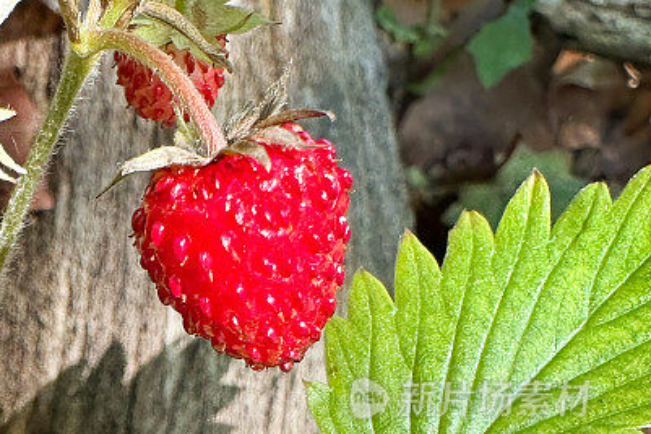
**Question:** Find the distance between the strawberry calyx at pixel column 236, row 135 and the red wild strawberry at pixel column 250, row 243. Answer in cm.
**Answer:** Roughly 0.7 cm.

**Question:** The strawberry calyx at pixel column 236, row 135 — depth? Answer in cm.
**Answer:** Roughly 11.3 cm.

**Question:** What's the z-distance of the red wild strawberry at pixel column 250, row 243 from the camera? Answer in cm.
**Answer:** Roughly 11.1 cm.

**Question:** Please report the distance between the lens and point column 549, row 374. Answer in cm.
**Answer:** Roughly 11.8 cm.

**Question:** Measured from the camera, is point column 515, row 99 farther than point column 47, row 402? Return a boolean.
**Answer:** True

